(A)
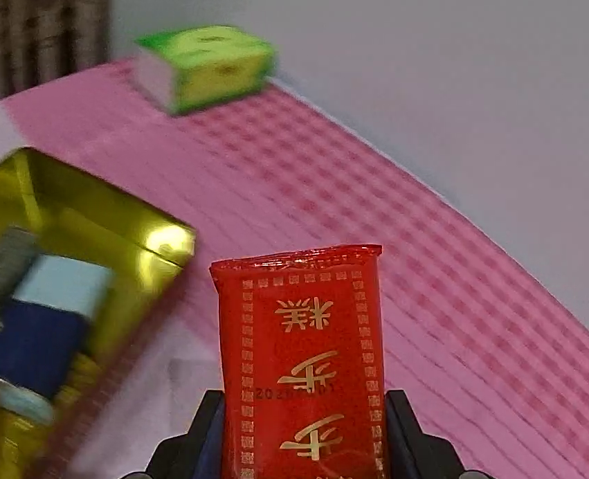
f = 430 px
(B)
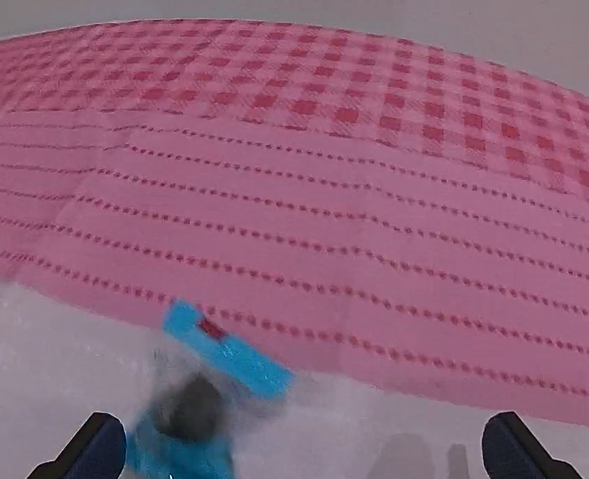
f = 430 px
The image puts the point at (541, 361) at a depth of 14.0 centimetres.
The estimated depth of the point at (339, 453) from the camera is 12.1 centimetres.
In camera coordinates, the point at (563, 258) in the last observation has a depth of 17.3 centimetres.
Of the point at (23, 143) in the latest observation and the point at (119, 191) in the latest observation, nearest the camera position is the point at (119, 191) in the latest observation.
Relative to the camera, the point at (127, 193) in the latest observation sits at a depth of 19.9 centimetres.
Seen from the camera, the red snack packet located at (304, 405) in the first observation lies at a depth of 11.4 centimetres.
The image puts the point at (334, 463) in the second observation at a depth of 11.9 centimetres.
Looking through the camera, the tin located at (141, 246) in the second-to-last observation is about 30.3 centimetres away.
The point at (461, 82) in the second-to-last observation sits 37.5 centimetres from the camera.
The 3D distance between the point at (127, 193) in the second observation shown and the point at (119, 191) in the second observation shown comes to 0.5 centimetres.
